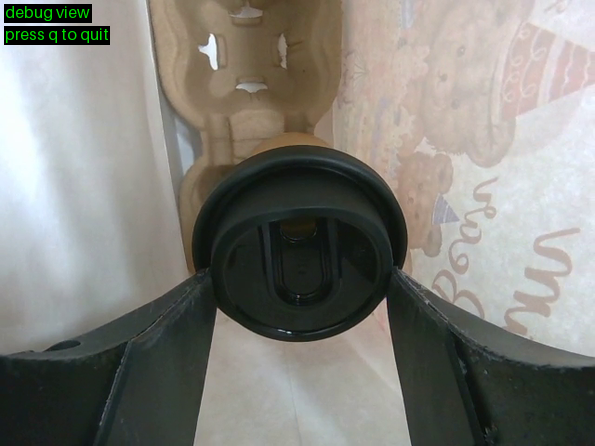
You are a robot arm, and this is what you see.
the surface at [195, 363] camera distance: 11.2 cm
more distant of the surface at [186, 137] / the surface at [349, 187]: the surface at [186, 137]
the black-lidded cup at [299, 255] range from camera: 14.2 cm
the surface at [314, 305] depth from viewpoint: 14.7 cm
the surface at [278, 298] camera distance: 14.4 cm
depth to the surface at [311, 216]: 12.2 cm
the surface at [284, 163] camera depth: 13.1 cm
